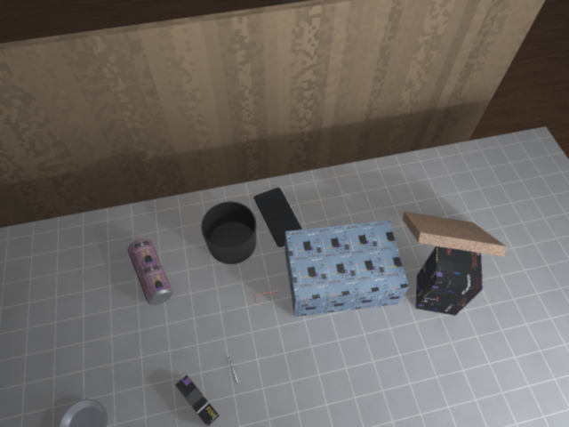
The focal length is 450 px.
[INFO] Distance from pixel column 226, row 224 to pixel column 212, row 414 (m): 0.40 meters
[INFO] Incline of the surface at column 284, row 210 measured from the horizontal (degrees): 0°
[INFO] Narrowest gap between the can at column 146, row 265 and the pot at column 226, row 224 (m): 0.10 meters
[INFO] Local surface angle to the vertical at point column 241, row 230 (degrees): 90°
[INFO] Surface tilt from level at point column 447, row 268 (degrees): 0°
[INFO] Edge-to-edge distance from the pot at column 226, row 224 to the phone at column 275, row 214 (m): 0.03 meters
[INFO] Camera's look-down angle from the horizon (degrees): 59°
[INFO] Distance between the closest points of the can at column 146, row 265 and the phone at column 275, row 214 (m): 0.23 meters
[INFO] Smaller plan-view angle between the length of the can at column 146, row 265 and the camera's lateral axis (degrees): 62°
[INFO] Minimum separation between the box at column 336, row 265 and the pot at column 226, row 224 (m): 0.06 meters
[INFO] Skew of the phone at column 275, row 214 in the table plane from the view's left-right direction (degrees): 66°
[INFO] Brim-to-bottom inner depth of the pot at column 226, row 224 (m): 0.08 meters
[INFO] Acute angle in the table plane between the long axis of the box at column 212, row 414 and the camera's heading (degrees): 44°
